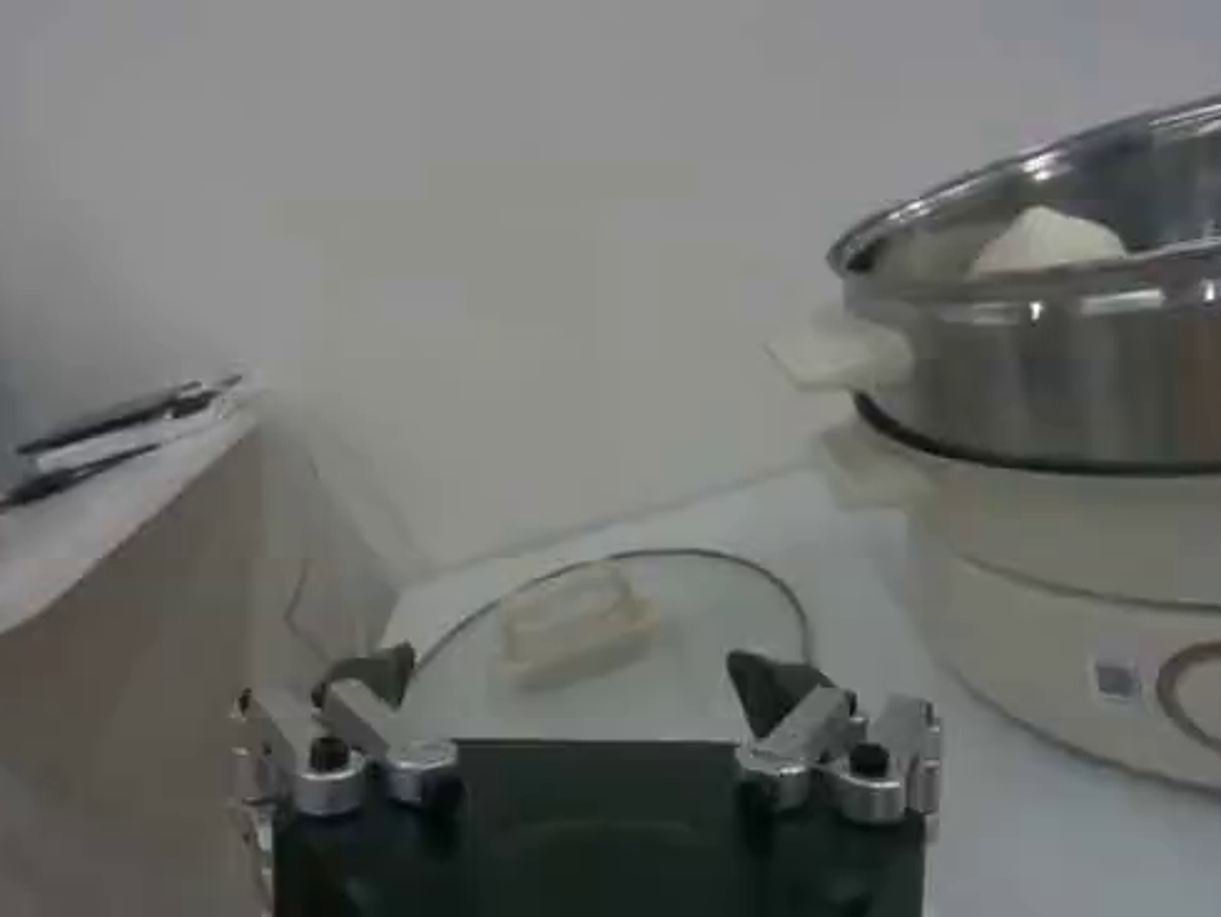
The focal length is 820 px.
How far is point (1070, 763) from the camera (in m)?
0.354
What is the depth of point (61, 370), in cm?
72.8
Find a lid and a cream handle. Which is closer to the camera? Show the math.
Lid: pixel (586, 656), depth ~ 53.1 cm
Cream handle: pixel (848, 352), depth ~ 33.4 cm
Depths: 33.4 < 53.1
Closer to the camera: cream handle
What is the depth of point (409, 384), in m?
0.710
